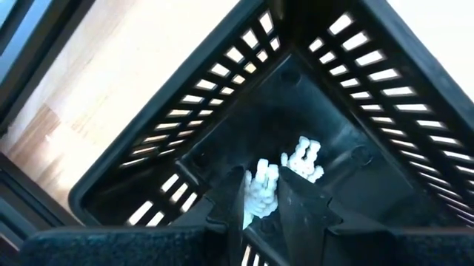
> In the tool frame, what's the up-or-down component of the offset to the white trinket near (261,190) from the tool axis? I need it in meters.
Down: 0.006 meters
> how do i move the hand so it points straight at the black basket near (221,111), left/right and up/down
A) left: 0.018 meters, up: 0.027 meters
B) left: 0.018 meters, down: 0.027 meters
A) left: 0.018 meters, up: 0.027 meters
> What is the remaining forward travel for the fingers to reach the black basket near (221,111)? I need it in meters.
0.016 meters
